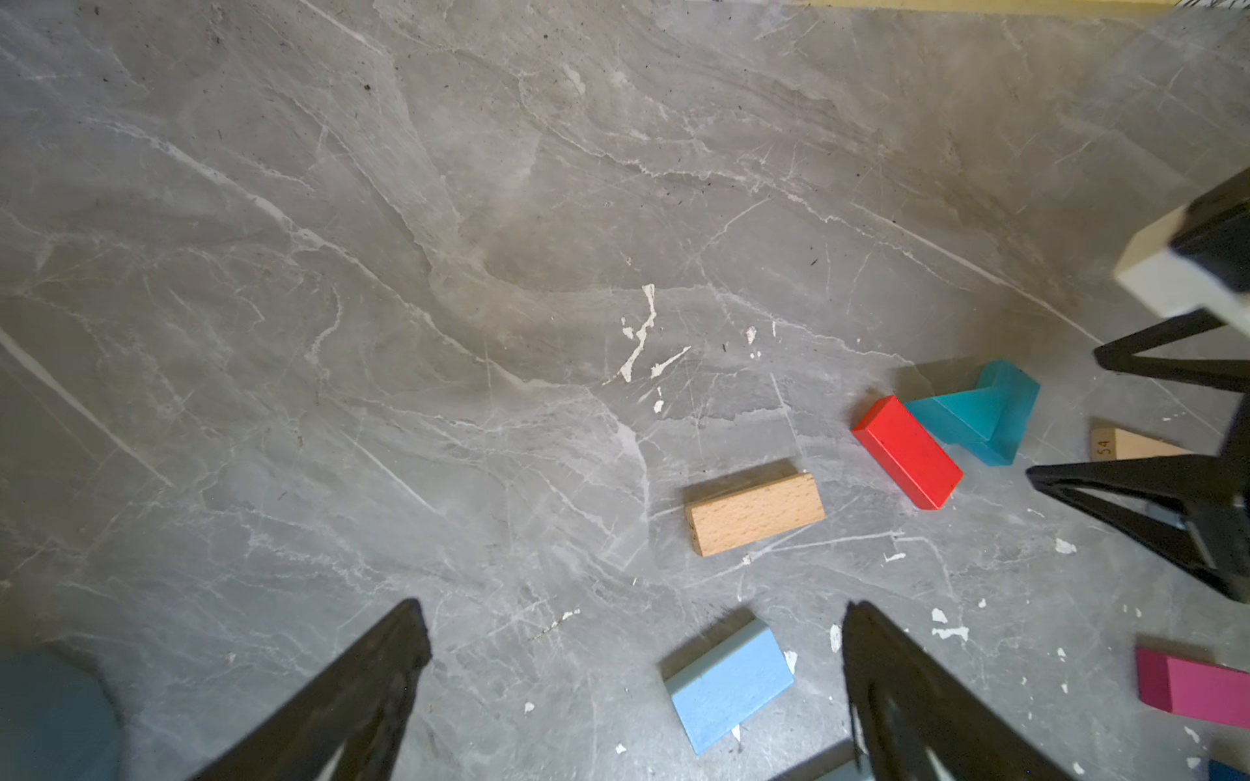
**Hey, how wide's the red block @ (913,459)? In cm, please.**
3.3 cm

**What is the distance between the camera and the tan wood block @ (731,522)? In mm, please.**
235 mm

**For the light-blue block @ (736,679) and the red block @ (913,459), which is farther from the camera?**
the red block

